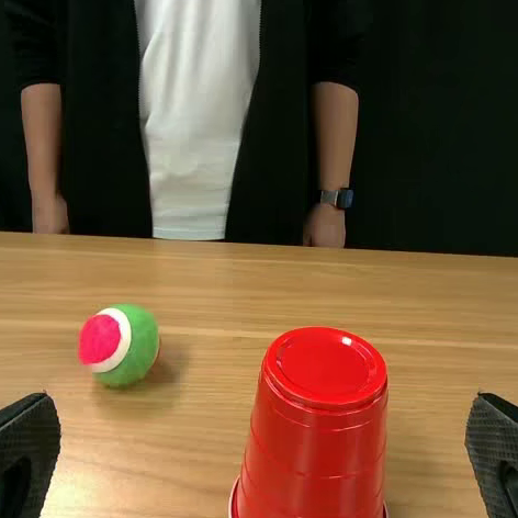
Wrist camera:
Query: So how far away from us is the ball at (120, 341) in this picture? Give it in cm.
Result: roughly 32.6 centimeters
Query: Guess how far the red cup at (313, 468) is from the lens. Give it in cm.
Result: roughly 18.6 centimeters
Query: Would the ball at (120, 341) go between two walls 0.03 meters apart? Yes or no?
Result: no
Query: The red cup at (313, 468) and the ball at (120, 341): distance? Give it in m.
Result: roughly 0.194 meters
